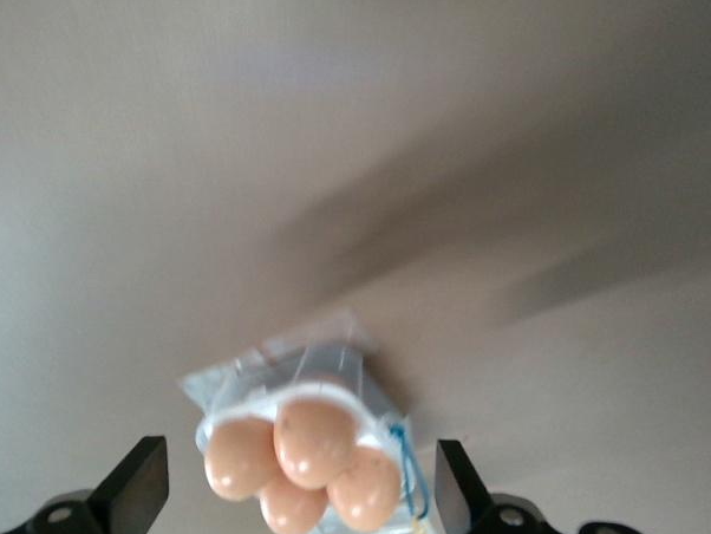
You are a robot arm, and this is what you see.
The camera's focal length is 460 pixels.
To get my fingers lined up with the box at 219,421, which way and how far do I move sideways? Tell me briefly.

5.1 cm to the left, approximately.

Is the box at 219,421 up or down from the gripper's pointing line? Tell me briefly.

Move the gripper down.

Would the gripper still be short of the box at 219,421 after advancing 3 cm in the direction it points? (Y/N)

Y.

